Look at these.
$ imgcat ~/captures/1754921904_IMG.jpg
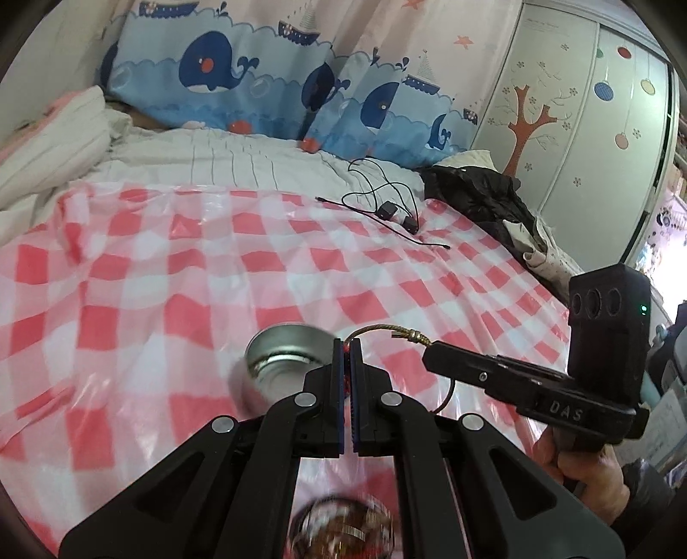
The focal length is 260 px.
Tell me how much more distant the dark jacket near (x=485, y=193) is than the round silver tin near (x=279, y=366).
~52.1cm

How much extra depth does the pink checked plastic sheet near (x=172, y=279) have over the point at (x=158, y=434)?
~12.6cm

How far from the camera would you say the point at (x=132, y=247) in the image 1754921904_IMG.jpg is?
~28.2cm

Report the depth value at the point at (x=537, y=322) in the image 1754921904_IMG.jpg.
~46.2cm

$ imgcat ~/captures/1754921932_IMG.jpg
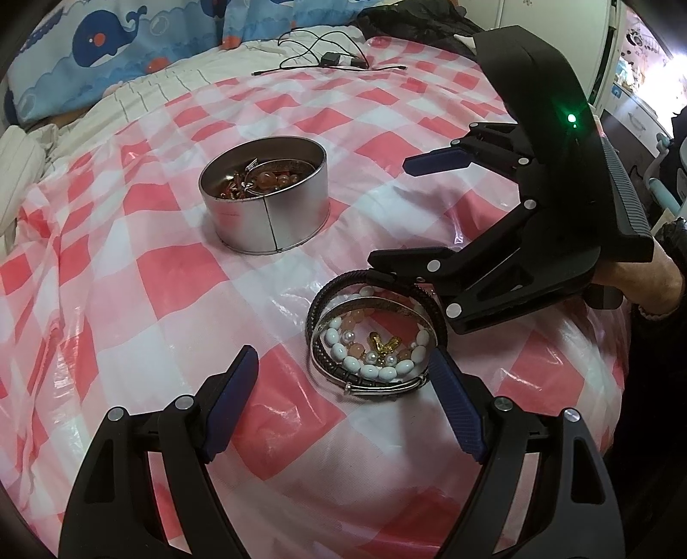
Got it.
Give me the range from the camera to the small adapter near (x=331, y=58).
~52.8cm

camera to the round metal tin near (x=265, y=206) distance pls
~15.4cm

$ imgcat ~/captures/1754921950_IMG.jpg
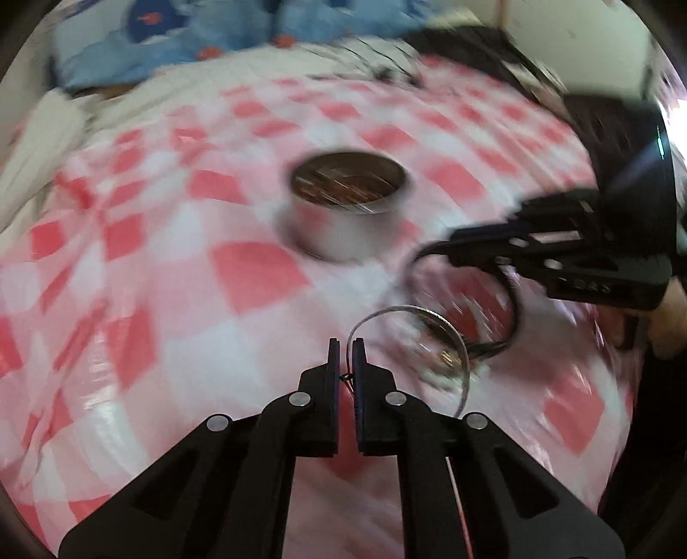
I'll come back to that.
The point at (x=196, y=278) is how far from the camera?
~15.3cm

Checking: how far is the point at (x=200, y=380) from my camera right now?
~12.4cm

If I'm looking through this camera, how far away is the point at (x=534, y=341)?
~15.4cm

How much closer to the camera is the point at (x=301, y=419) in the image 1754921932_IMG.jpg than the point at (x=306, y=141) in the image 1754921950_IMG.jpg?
17.7cm

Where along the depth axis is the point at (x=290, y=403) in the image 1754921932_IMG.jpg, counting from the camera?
~12.3cm

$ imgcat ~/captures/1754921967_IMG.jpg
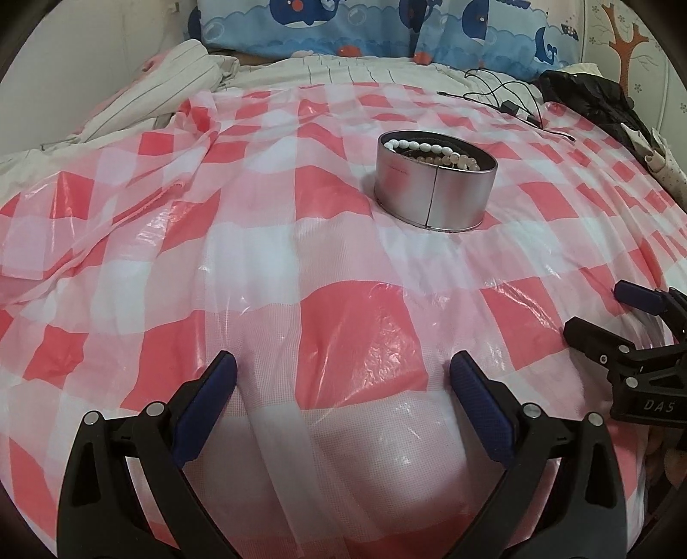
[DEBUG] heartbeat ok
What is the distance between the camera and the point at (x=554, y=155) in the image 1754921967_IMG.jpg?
~26.0cm

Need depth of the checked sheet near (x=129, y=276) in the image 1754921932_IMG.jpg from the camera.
~14.0cm

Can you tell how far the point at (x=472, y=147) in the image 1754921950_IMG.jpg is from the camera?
~29.6cm

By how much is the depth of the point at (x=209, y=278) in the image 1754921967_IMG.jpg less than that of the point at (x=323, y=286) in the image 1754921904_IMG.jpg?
23.4cm

